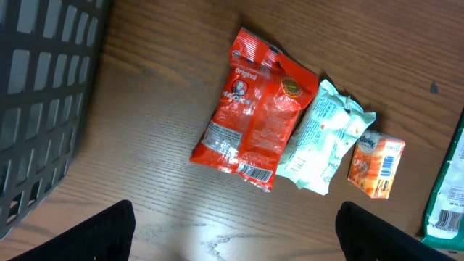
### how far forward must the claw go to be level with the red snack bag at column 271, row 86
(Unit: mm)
Approximately 182 millimeters

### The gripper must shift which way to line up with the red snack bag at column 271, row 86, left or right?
Right

